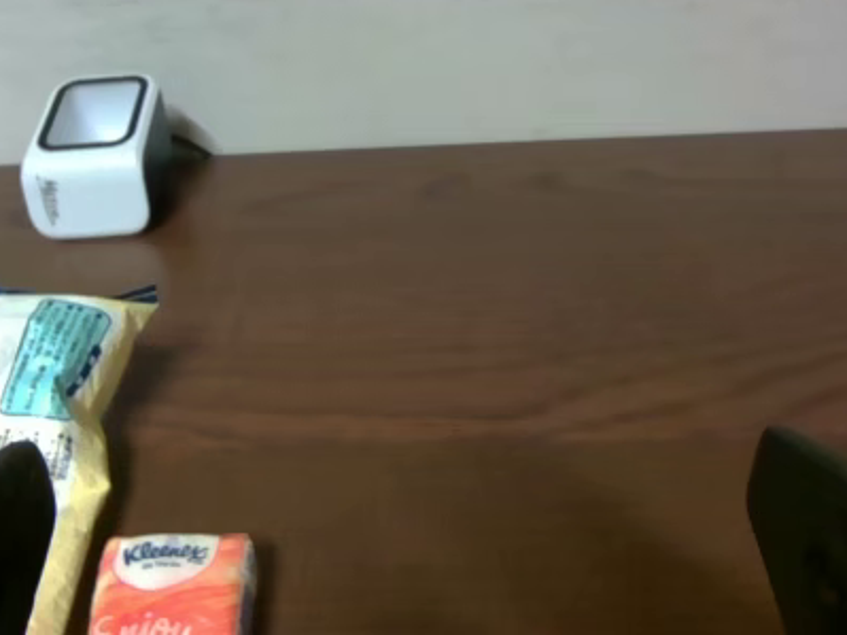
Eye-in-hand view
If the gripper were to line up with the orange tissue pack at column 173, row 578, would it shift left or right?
Left.
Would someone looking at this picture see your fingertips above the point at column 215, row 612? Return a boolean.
True.
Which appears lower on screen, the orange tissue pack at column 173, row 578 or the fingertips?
The orange tissue pack at column 173, row 578.
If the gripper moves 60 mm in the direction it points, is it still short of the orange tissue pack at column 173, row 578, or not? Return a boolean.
True
